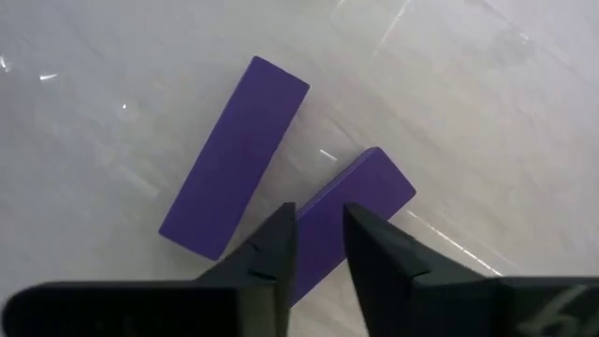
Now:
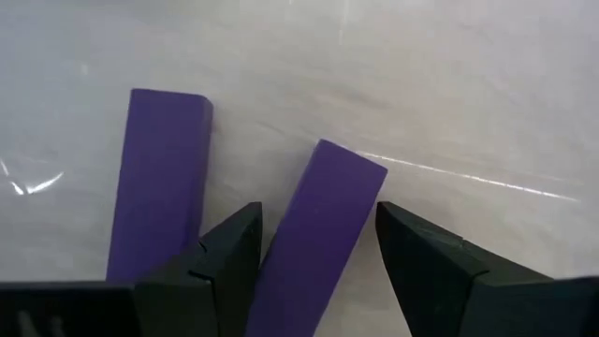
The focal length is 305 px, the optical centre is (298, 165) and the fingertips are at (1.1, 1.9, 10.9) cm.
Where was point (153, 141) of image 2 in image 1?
[257, 106]
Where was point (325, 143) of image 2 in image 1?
[377, 150]
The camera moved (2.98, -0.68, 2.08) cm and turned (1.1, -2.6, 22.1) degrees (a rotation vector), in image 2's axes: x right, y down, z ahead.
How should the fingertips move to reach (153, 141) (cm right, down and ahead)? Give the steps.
Match in image 1: (257, 106)
Lens distortion: small
Without the rotation = (257, 106) rotated by (-1.1, 2.6, -22.1) degrees = (253, 129)
Disparity in x = 253 - 153 = 100 px
Pixels from centre = 253 - 298 = -45 px
Depth = (focal length * move right - pixels from centre * move ahead) / disparity = (305 * 2.98 - (-45) * 2.08) / 100 = (908.9 - (-93.6)) / 100 = 1002.5 / 100 = 10.0 cm
Right of the camera = (x - centre x) * depth / focal length = (153 - 298) * 10.0 / 305 = -4.8 cm
Down from the camera = (y - centre y) * depth / focal length = (141 - 165) * 10.0 / 305 = -0.8 cm
Offset = (right, down, depth) - fingertips = (-4.8, -0.8, 10.0) - (1.1, 1.9, 10.9) = (-5.9, -2.7, -0.9) cm
Would the fingertips close on that exact spot? no
